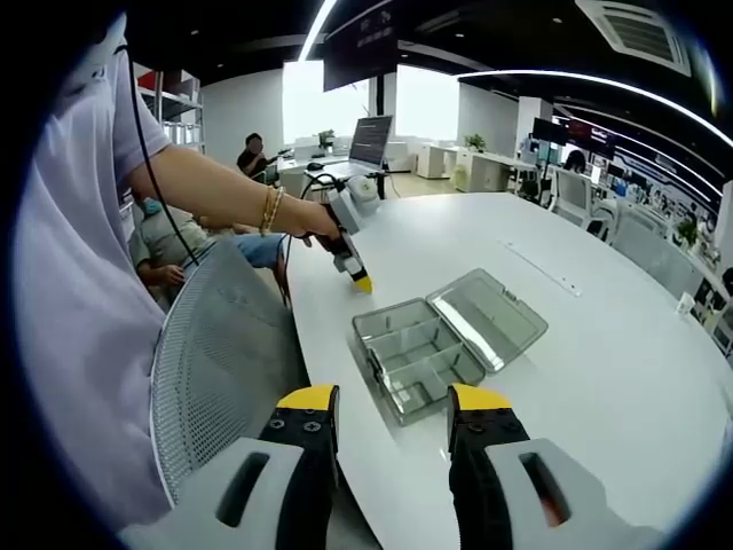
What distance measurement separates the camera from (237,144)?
300.0 cm

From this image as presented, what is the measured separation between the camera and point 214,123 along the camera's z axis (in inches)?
100.75

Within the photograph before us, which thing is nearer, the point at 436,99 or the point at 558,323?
the point at 558,323

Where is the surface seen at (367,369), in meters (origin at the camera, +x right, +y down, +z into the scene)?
(-0.025, 0.125, 0.317)

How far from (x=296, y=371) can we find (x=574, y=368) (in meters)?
0.457

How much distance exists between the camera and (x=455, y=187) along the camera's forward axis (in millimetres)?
4117

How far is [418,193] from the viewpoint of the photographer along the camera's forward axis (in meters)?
3.663

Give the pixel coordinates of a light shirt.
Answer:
(69, 287)

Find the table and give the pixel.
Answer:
(596,368)

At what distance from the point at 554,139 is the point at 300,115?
163.61 inches

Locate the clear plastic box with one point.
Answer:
(415, 358)

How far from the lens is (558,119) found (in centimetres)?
403.5

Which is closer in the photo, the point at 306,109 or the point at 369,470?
the point at 369,470

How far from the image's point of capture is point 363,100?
3510 millimetres

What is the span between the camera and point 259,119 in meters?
2.940

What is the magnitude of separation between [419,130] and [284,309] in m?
5.128

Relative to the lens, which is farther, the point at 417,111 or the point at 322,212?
the point at 417,111

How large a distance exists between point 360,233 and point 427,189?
356.1 cm

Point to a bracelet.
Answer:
(270, 209)

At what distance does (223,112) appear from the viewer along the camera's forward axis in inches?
100.51

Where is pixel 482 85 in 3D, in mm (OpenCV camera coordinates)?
(2328, -4616, 4019)
